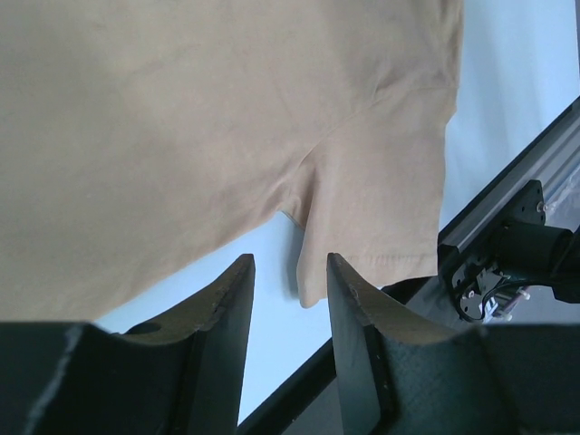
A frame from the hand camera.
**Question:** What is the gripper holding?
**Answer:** Nothing; it looks empty.

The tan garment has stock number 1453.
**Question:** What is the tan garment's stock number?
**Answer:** The tan garment's stock number is 1453.

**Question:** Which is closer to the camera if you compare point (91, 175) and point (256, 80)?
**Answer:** Point (91, 175).

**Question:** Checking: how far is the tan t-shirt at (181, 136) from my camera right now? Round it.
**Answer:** 21cm.

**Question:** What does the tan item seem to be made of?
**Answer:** It seems to be made of soft fabric.

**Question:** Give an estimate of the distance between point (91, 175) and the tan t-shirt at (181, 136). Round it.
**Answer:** 5cm.

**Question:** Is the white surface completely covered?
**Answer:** No, parts of it are visible.

